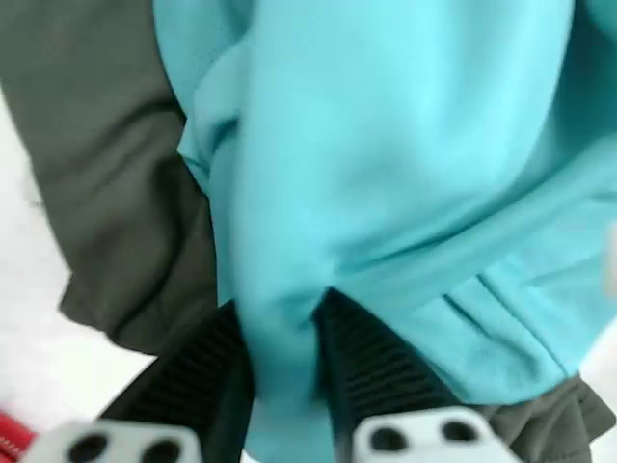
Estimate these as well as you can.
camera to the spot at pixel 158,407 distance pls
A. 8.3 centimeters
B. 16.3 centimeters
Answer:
A
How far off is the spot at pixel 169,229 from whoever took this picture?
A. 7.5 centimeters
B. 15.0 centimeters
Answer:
B
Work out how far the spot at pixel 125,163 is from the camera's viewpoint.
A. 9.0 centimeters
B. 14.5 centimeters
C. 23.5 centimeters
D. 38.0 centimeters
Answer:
B
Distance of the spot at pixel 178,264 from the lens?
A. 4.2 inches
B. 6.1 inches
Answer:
B
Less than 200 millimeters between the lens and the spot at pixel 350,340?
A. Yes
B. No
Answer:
A
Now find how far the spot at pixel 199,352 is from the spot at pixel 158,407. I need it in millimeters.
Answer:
17 millimeters.
